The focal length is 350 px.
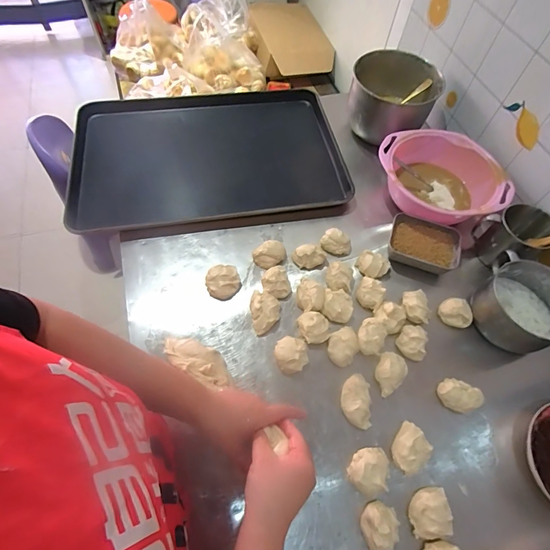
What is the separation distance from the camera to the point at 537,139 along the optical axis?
26.10 inches

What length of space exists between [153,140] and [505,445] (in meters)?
1.020

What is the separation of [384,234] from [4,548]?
696 millimetres

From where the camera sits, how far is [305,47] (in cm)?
138.2

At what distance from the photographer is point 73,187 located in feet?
2.871

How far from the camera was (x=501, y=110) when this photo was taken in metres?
0.730

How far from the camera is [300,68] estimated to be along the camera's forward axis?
138.3 cm

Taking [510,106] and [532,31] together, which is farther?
[510,106]

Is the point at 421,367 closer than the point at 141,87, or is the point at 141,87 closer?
the point at 421,367

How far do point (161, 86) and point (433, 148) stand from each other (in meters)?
0.862

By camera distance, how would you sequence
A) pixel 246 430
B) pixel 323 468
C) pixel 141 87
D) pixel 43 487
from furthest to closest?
pixel 141 87
pixel 323 468
pixel 246 430
pixel 43 487

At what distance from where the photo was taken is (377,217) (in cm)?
82.5

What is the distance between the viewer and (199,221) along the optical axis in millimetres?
729

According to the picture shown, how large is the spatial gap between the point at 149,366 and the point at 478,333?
1.955ft

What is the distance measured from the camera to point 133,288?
651 millimetres

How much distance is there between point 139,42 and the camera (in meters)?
1.418

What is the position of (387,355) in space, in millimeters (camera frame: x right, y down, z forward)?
(192, 137, 594)

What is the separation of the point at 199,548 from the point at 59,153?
52.74 inches

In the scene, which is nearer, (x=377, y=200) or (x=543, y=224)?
(x=543, y=224)

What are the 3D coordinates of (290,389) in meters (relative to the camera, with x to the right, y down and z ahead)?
(0.026, 0.192, 0.581)

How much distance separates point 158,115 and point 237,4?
0.734 metres

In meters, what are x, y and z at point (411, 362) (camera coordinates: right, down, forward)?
(0.244, 0.157, 0.620)

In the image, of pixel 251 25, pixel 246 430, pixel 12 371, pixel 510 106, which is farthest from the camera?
pixel 251 25
